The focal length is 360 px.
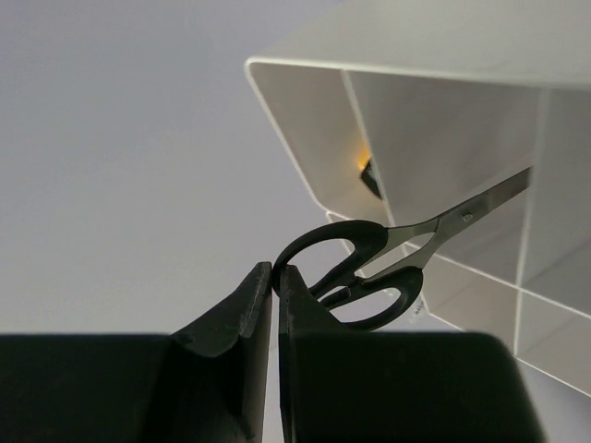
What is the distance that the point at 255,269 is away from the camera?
5.13 inches

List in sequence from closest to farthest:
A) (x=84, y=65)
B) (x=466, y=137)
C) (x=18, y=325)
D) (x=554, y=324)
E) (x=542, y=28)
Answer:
(x=542, y=28) < (x=466, y=137) < (x=554, y=324) < (x=84, y=65) < (x=18, y=325)

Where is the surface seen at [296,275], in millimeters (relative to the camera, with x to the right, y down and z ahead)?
(2, 16, 123)

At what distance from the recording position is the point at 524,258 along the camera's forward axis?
12.9 centimetres

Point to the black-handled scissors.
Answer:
(369, 268)

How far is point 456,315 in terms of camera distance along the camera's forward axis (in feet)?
0.773

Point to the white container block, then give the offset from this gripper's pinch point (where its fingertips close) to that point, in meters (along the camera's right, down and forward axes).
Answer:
(304,157), offset (0.012, -0.053, 0.037)

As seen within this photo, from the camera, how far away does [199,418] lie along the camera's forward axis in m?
0.042

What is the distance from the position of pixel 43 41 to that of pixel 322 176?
212mm

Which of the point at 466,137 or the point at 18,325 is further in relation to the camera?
the point at 18,325

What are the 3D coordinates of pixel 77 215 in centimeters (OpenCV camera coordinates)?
(-19.3, -1.1, 32.2)

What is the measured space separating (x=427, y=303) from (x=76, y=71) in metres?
0.294

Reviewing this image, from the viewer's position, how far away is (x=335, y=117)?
0.580ft

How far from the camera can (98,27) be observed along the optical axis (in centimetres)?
24.7

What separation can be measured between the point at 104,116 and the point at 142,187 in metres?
0.072

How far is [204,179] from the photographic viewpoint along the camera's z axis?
0.357 metres

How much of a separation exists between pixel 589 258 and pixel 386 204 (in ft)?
0.256

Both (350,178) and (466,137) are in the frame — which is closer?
(466,137)

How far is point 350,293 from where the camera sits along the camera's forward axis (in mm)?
152
